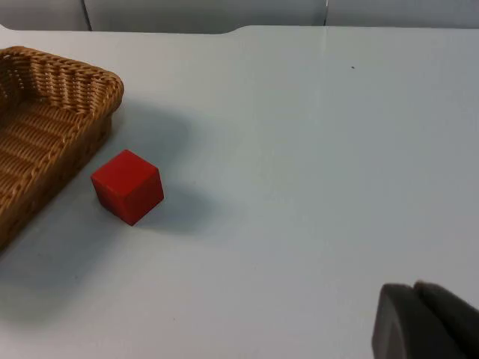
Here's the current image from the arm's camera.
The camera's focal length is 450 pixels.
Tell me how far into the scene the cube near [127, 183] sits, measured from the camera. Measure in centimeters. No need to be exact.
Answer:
It's roughly 46 centimeters from the lens.
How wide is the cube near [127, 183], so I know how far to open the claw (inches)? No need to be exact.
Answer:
I'd put it at 3 inches.
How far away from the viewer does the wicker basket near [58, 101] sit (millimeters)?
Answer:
I'd estimate 603 millimeters.
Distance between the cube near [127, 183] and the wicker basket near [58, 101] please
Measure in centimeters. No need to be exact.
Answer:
It's about 22 centimeters.
